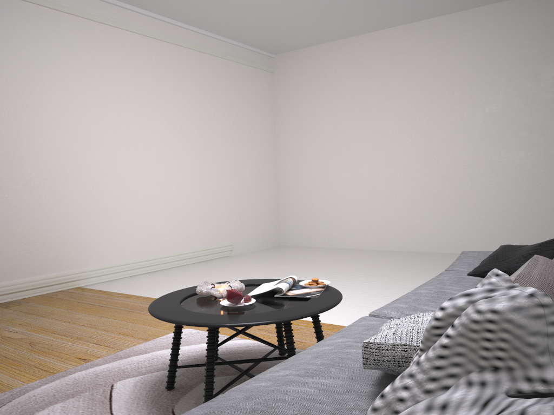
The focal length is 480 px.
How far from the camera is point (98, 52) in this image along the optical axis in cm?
536

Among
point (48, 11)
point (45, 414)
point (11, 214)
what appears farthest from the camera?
point (48, 11)

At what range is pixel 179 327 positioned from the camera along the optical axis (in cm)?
232

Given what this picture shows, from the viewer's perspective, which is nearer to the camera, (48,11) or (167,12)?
(48,11)

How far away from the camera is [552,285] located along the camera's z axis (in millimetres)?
754

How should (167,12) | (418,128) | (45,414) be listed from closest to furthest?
(45,414)
(167,12)
(418,128)

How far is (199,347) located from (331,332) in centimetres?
87

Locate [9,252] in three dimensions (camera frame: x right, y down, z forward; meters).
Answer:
(-2.73, 0.42, 4.57)

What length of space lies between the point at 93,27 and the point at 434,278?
15.3 feet

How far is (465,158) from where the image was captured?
6.39m

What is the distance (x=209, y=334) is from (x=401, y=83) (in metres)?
5.62

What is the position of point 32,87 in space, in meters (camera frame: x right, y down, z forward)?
(-2.62, -1.20, 4.75)

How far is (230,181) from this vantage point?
7.15 metres

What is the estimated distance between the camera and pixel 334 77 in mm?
7415

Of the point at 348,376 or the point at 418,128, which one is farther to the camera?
the point at 418,128

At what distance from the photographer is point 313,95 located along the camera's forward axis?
7649 millimetres

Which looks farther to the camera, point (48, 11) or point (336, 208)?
point (336, 208)

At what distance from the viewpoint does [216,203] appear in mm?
6892

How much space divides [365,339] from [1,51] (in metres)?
4.60

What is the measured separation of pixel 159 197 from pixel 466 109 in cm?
416

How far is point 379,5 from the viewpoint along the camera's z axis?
5.97 metres

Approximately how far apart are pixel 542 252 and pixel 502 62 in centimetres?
441

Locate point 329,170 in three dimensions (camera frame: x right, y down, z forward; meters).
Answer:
(0.53, -0.59, 7.56)
